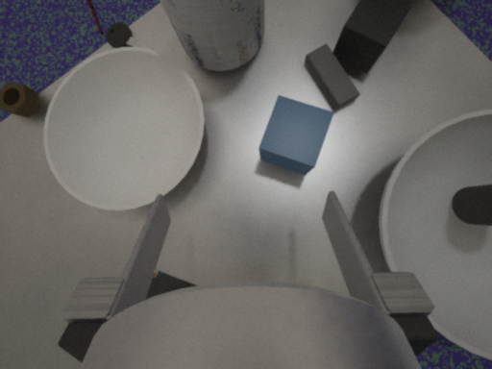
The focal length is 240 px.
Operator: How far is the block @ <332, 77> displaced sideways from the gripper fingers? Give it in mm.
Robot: Right 70mm
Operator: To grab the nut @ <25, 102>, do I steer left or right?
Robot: Left
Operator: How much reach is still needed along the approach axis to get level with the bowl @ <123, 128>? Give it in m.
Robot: 0.110m
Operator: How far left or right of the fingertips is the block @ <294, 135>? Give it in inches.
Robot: Right 1.3in
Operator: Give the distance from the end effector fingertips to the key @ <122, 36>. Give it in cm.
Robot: 21.2cm
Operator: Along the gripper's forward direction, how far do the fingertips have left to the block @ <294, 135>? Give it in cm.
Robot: 5.9cm
